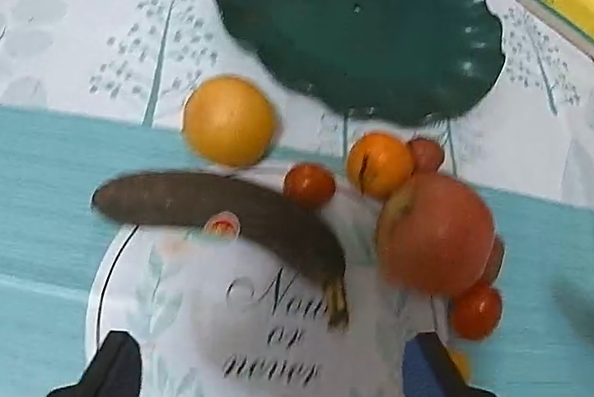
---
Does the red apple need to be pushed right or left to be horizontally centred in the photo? Left.
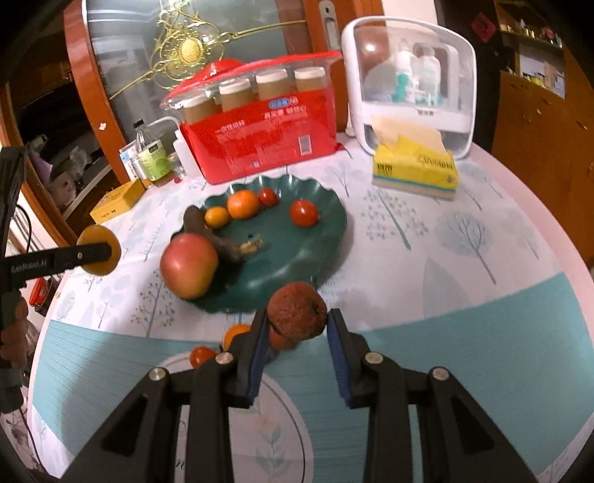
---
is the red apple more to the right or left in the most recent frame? Left.
